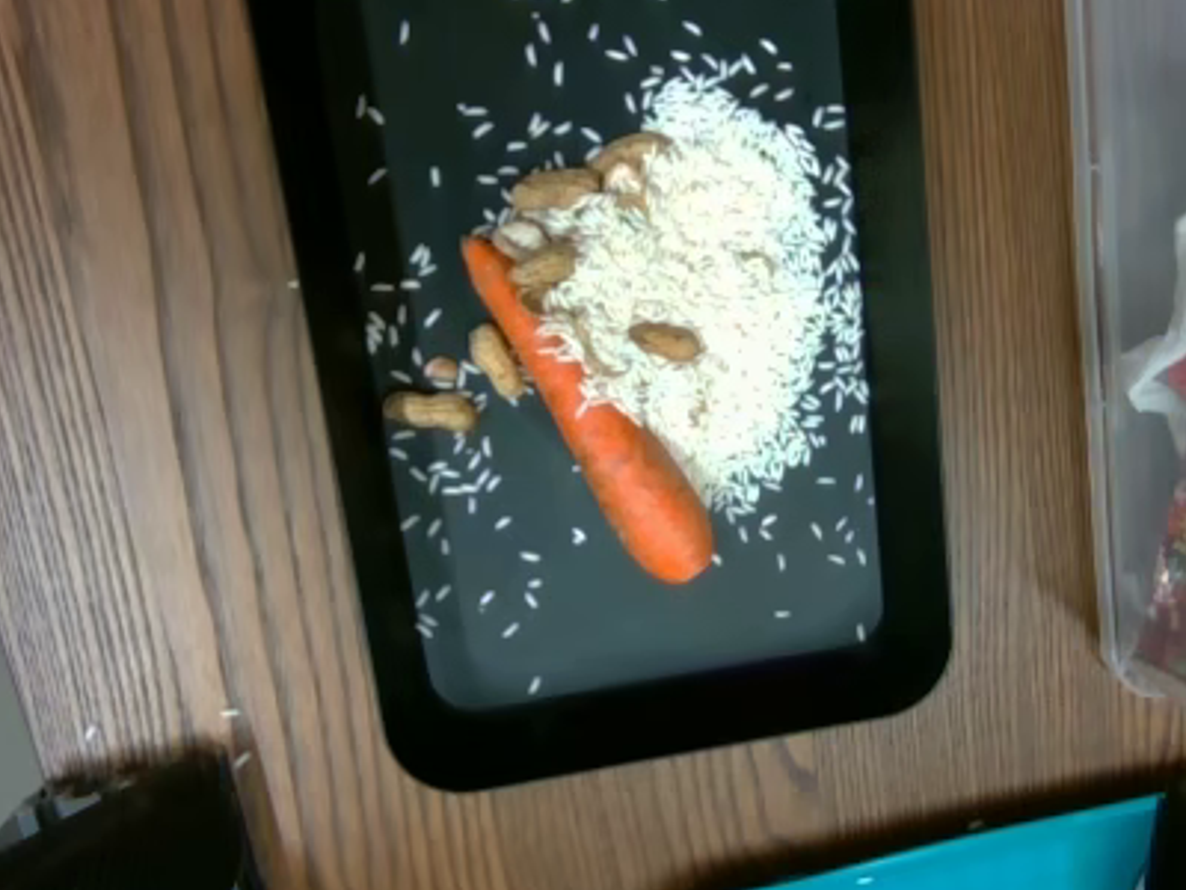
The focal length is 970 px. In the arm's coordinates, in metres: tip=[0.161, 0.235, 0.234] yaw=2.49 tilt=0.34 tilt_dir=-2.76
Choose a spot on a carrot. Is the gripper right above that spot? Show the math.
Carrot: pixel (650, 505)
Spot straight below the gripper: (566, 460)
Error right in the picture ~ 0.026 m
Error up in the picture ~ -0.013 m
Picture right, in the arm's axes = (cos(yaw), sin(yaw)) = (cos(2.49), sin(2.49)) = (-0.795, 0.606)
Picture up, in the arm's axes = (-sin(yaw), cos(yaw)) = (-0.606, -0.795)
Move = error right * picture right + error up * picture up = 0.026 * (-0.795, 0.606) + (-0.013) * (-0.606, -0.795) = (-0.013, 0.026) m
Goal = tip + move = (0.161, 0.235) + (-0.013, 0.026) = (0.148, 0.261) m
Distance to move = sqrt((-0.013)**2 + 0.026**2) = 0.029 m
Lined up (within 0.02 m)? 0.029 >= 0.02, so no
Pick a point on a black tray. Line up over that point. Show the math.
Black tray: pixel (644, 668)
Spot straight below the gripper: (566, 460)
Error right in the picture ~ 0.027 m
Error up in the picture ~ -0.077 m
Picture right, in the arm's axes = (cos(yaw), sin(yaw)) = (cos(2.49), sin(2.49)) = (-0.795, 0.606)
Picture up, in the arm's axes = (-sin(yaw), cos(yaw)) = (-0.606, -0.795)
Move = error right * picture right + error up * picture up = 0.027 * (-0.795, 0.606) + (-0.077) * (-0.606, -0.795) = (0.025, 0.078) m
Goal = tip + move = (0.161, 0.235) + (0.025, 0.078) = (0.186, 0.313) m
Distance to move = sqrt(0.025**2 + 0.078**2) = 0.082 m
Lined up before moving (within 0.02 m)? 0.082 >= 0.02, so no
